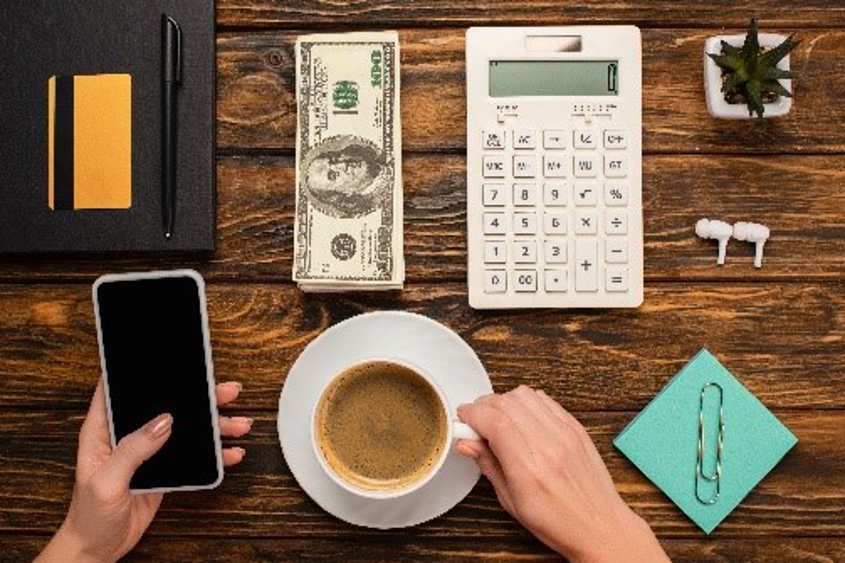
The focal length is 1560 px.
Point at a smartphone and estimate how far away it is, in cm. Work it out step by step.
Position in the image: (160, 373)
Opposite edges: (138, 273), (185, 489)
Size in pixels = sqrt((185 - 138)^2 + (489 - 273)^2) = 221 px
Real size ≈ 13.7 cm
Depth = focal length * real size / size in pixels = 1560 * 13.7 / 221 = 96.7 cm
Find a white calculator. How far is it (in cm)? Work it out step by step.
Position in the image: (555, 167)
Opposite edges: (551, 29), (555, 305)
Size in pixels = sqrt((555 - 551)^2 + (305 - 29)^2) = 276 px
Real size ≈ 17.7 cm
Depth = focal length * real size / size in pixels = 1560 * 17.7 / 276 = 100.0 cm
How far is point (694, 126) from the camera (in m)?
1.016
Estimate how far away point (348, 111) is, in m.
1.004
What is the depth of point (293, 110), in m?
1.017
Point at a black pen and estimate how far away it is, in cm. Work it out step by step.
Position in the image: (170, 116)
Opposite edges: (168, 237), (170, 17)
Size in pixels = sqrt((170 - 168)^2 + (237 - 17)^2) = 220 px
Real size ≈ 14.1 cm
Depth = focal length * real size / size in pixels = 1560 * 14.1 / 220 = 100.0 cm
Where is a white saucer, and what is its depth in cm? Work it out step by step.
Position in the image: (370, 345)
Opposite edges: (360, 525), (398, 311)
Size in pixels = sqrt((398 - 360)^2 + (525 - 311)^2) = 217 px
Real size ≈ 13.8 cm
Depth = focal length * real size / size in pixels = 1560 * 13.8 / 217 = 99.2 cm
